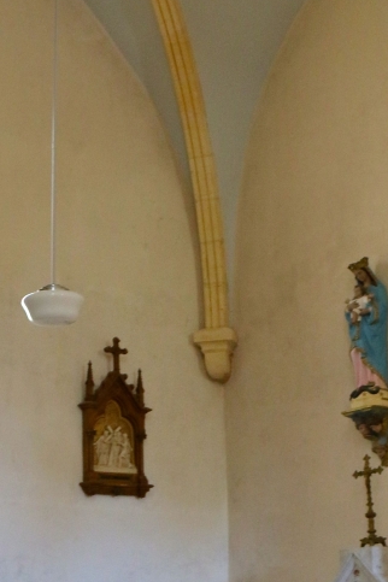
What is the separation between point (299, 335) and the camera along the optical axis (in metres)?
9.24

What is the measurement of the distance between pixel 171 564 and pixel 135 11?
437 centimetres

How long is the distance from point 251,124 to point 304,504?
3238mm

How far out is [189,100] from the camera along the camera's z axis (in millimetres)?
9764

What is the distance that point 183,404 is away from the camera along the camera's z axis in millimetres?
9578

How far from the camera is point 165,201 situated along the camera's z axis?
996cm

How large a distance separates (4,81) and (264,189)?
2.23 meters

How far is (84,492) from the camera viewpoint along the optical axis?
8725 mm

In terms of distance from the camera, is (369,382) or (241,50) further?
(241,50)

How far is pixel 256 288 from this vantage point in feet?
32.0

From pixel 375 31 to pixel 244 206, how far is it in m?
1.84

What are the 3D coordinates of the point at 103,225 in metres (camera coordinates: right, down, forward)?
(-0.71, -0.51, 9.47)

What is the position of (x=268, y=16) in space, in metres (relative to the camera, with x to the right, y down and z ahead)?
(0.60, -2.20, 9.77)

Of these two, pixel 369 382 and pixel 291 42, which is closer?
pixel 369 382

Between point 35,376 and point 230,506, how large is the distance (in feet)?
6.54

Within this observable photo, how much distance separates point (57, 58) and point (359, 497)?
4.08 m

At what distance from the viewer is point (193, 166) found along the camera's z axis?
391 inches

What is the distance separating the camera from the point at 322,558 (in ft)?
28.4

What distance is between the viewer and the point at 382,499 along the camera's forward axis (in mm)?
8253

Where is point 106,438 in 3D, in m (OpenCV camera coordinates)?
(-0.66, 1.11, 9.03)
